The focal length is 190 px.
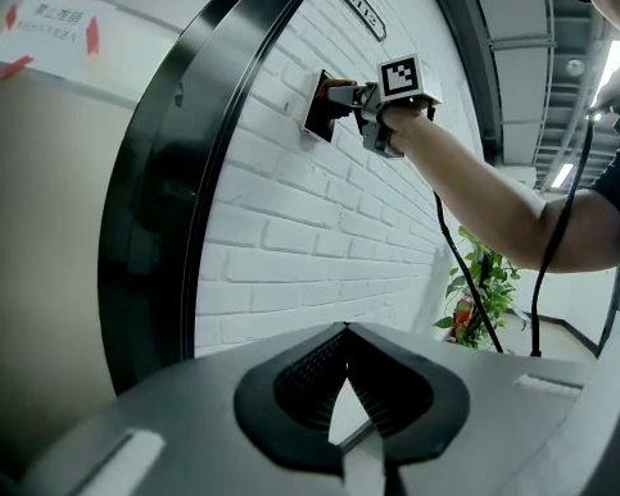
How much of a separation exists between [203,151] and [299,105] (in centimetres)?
22.4

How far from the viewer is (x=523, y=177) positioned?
2049 millimetres

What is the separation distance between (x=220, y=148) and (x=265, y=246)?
0.187 meters

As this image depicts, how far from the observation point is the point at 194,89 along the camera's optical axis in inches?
7.85

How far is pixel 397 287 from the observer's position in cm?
78.3

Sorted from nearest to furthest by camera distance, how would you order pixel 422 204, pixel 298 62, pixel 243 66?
pixel 243 66 < pixel 298 62 < pixel 422 204

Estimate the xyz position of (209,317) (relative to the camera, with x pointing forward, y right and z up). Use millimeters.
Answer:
(329, -179, -123)

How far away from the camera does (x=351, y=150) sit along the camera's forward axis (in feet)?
1.476

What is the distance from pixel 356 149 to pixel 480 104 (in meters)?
3.046

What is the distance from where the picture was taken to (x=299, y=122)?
348mm

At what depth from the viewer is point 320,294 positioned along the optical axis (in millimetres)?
491

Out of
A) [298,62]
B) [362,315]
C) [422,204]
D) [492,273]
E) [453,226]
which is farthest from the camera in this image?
[453,226]

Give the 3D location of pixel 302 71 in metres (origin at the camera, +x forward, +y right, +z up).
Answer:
(0.316, -0.032, 0.367)

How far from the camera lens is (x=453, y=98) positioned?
97.1cm

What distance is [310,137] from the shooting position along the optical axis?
0.372 meters

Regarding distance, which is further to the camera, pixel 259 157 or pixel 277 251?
pixel 277 251

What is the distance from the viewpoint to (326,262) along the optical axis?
48.0 cm

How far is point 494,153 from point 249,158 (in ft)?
13.972

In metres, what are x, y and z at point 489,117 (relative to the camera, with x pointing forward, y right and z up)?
(1.738, 2.618, 1.966)

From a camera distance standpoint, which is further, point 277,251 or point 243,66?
point 277,251

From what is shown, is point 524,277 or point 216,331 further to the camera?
point 524,277

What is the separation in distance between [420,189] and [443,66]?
104.0cm

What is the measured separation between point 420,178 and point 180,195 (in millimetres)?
869
